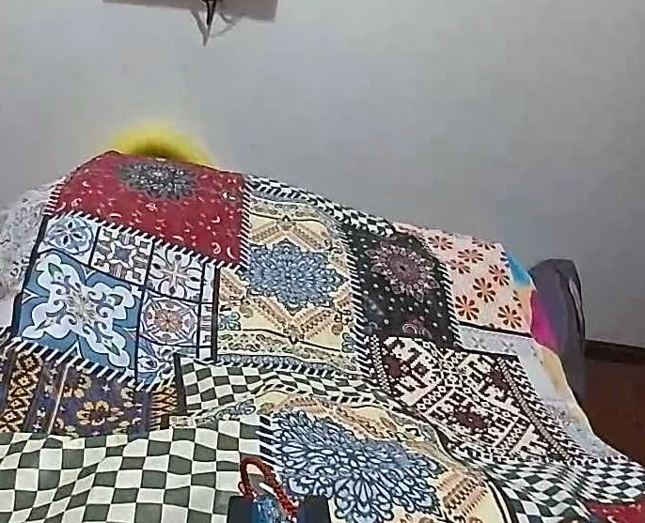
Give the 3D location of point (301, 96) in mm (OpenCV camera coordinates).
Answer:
(-48, -422, 1427)

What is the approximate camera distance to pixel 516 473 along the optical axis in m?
0.462

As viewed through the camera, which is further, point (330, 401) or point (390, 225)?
point (390, 225)

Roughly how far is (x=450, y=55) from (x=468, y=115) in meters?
0.177

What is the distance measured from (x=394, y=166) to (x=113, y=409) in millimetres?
1208

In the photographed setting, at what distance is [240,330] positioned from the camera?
2.014 feet

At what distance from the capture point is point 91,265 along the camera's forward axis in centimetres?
58.1

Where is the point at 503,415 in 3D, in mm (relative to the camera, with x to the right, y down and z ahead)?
(210, 170, 624)

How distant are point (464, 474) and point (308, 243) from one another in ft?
1.410

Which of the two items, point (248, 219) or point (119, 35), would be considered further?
point (119, 35)

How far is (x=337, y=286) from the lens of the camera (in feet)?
2.353

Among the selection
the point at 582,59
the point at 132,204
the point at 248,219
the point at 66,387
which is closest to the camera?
the point at 66,387

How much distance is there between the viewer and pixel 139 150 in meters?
1.408

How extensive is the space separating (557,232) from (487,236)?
9.77 inches

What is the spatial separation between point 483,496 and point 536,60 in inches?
55.58

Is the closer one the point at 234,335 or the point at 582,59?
the point at 234,335

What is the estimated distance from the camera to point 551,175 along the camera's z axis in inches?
64.34

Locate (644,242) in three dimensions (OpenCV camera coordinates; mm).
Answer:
(1118, -110, 1797)

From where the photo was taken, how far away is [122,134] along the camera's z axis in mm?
1380

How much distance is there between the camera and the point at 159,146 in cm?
141.4

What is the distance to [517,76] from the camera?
4.879ft

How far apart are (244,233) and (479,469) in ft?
1.457

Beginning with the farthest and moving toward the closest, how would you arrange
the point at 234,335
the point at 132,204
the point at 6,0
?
1. the point at 6,0
2. the point at 132,204
3. the point at 234,335
